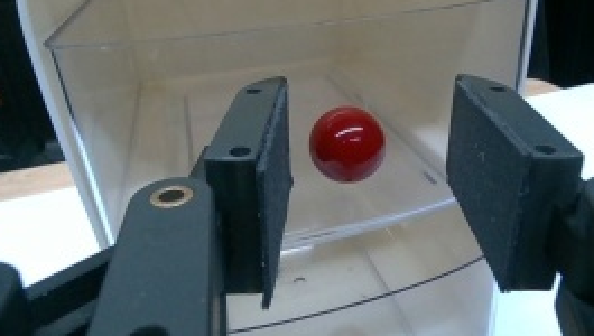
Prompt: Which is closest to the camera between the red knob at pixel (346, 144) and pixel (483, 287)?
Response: red knob at pixel (346, 144)

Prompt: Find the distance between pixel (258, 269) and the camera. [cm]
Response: 8

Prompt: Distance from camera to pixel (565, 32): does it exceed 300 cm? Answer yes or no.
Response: no

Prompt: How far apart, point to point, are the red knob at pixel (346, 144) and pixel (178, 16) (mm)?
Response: 185

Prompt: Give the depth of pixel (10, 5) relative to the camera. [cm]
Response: 103

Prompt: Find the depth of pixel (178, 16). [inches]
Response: 10

